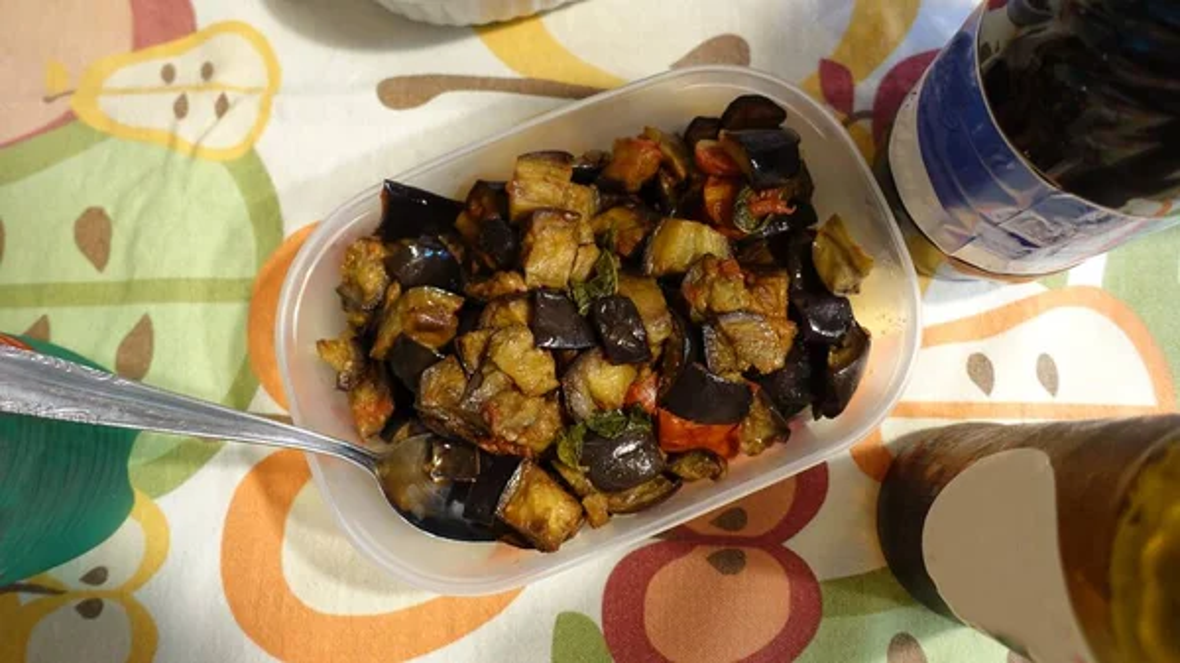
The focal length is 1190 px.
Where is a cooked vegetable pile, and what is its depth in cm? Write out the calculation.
Position in the image: (598, 325)
Edges: (354, 416), (850, 239)
Apparent span = √((850 − 354)² + (416 − 239)²) = 527 px
Physical span ≈ 14.7 cm
Depth = focal length × physical span / apparent span = 1190 × 14.7 / 527 = 33.2 cm
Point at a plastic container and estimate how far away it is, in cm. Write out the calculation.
Position in the image: (577, 138)
Edges: (311, 457), (884, 203)
Apparent span = √((884 − 311)² + (457 − 203)²) = 627 px
Physical span ≈ 18.4 cm
Depth = focal length × physical span / apparent span = 1190 × 18.4 / 627 = 34.9 cm
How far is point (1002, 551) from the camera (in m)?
0.281
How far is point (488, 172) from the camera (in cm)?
36.2
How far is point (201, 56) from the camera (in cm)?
38.8
